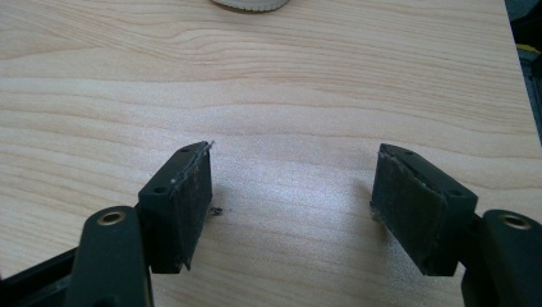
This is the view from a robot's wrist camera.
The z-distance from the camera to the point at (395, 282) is 9.4cm.
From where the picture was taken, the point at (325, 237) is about 10.1cm away.
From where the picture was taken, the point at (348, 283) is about 9.3cm away.
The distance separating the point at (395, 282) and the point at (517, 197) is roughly 6.2cm.
